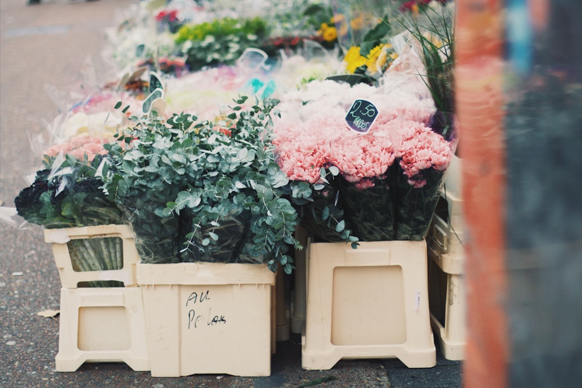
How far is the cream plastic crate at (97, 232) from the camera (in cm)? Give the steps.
Opposite edges: (54, 258), (138, 256)
Actual size ≈ 34.4 cm
Size in the image = √((138 - 54)² + (258 - 256)²) = 84 px
Focal length ≈ 650 px
Distance = focal length × actual size / size in the image = 650 × 34.4 / 84 = 266.2 cm
